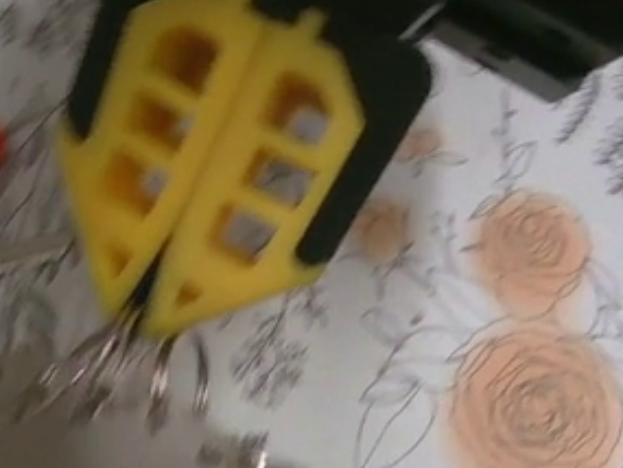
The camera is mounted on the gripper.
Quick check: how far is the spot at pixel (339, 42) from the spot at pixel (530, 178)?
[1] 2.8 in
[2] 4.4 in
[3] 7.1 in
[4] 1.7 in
2
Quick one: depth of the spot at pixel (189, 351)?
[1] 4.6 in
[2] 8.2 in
2
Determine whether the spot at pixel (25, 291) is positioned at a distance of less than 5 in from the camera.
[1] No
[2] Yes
1
